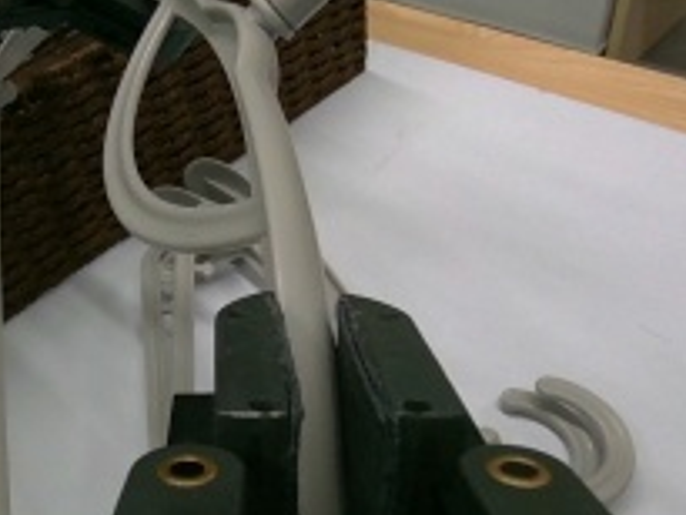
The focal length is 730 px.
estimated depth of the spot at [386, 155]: 482 millimetres.
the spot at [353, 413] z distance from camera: 91 millimetres.
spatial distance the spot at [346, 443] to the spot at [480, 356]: 273 millimetres.
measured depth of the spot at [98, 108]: 381 millimetres.
